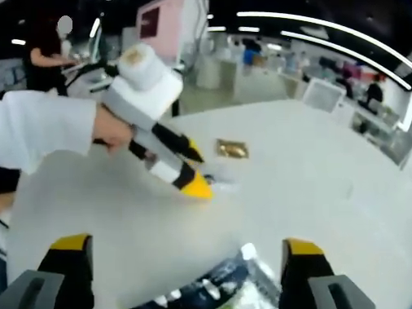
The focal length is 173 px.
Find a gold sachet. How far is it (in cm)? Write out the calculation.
Pixel: (232, 148)
Edges: (215, 146), (248, 151)
Span in pixels = √((248 − 215)² + (151 − 146)²) = 33 px
Real span ≈ 6.9 cm
Depth = focal length × real span ÷ span in pixels = 173 × 6.9 ÷ 33 = 36.2 cm
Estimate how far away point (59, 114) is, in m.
0.146
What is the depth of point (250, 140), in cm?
37.2
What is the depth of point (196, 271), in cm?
15.3
